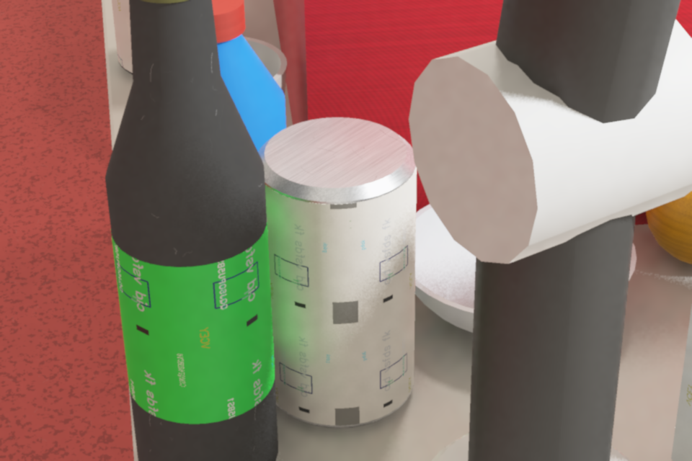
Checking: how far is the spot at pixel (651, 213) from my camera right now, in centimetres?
74.6
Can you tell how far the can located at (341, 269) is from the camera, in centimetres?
60.6
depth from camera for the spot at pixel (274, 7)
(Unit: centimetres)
102.8
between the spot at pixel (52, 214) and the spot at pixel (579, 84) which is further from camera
spot at pixel (52, 214)
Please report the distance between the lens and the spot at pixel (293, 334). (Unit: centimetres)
63.1
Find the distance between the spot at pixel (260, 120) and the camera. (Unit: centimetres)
65.7
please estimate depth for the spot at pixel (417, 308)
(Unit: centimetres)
73.0
